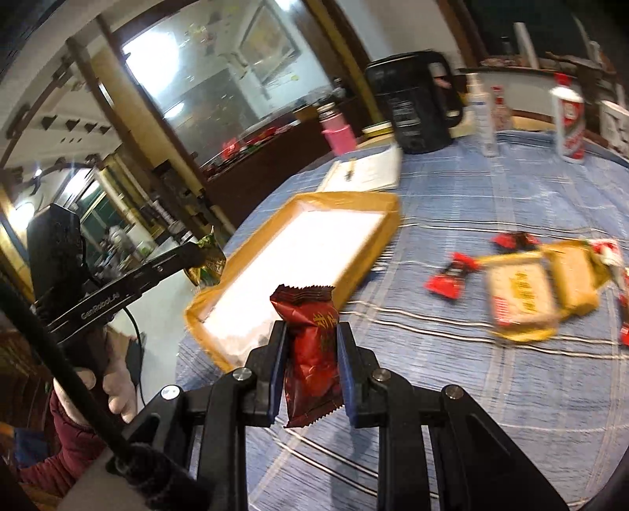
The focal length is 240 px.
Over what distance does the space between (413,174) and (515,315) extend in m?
0.340

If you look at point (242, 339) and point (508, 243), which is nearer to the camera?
point (508, 243)

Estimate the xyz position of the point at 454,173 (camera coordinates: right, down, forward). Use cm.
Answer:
(25.5, -16.4, 35.7)

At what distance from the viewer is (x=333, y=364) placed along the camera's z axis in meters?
0.108

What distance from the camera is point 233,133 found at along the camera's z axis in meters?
1.335

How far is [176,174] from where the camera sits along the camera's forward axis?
1.229 meters

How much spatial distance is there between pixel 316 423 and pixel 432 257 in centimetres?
21.9

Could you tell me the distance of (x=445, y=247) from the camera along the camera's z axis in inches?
10.29

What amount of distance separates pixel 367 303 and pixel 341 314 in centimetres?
3.1

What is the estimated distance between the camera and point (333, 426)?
17.7 cm

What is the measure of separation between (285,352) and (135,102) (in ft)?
5.408

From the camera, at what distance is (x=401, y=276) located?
263 mm

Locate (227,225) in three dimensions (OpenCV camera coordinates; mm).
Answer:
(-536, -258, 1454)

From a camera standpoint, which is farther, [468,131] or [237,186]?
[237,186]

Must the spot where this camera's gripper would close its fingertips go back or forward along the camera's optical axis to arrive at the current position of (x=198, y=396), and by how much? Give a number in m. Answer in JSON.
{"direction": "back", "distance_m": 0.062}

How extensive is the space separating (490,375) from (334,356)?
0.147 meters

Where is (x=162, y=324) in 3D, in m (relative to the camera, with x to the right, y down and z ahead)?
(-1.504, 0.595, 2.059)

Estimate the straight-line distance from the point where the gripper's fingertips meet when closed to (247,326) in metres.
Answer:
0.213

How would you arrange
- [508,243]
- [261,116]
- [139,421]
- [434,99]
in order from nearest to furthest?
[139,421] → [508,243] → [434,99] → [261,116]

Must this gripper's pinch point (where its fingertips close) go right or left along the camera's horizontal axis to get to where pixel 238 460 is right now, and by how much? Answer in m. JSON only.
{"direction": "left", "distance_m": 0.020}

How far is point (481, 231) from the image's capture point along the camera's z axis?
0.248 meters

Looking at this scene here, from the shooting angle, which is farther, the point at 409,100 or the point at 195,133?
the point at 195,133

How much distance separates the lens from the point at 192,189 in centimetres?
131.7

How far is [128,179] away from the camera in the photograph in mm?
3662

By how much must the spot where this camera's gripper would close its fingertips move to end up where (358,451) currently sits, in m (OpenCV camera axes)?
(0.037, 0.114, 0.023)

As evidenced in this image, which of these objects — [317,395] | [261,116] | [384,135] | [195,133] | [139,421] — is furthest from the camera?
[261,116]

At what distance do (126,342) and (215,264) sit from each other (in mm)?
2458
